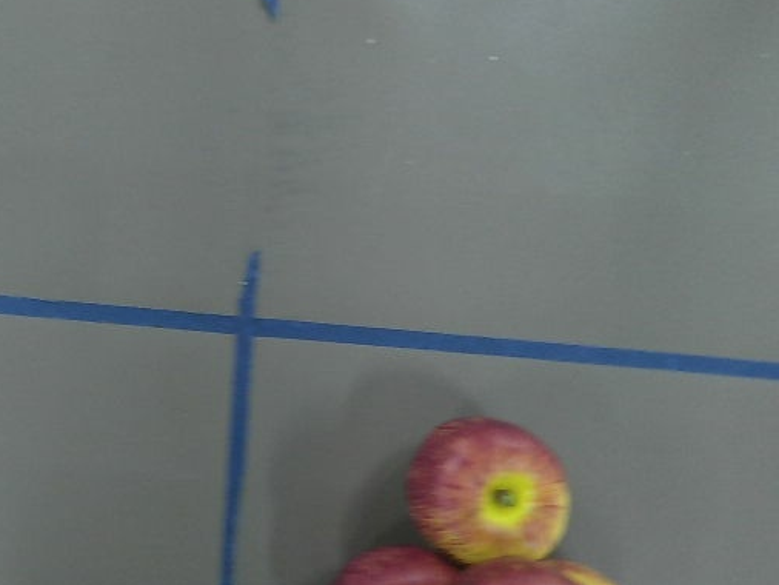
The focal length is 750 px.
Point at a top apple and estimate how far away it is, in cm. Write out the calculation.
Position in the image: (487, 485)
Opposite edges: (407, 490), (567, 490)
Apparent span = 567 - 407 = 160 px
Physical span ≈ 6.6 cm
Depth = focal length · physical span / apparent span = 750 · 6.6 / 160 = 30.9 cm
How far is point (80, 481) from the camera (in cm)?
35.5
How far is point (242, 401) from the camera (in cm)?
35.7
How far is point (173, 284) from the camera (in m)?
0.36
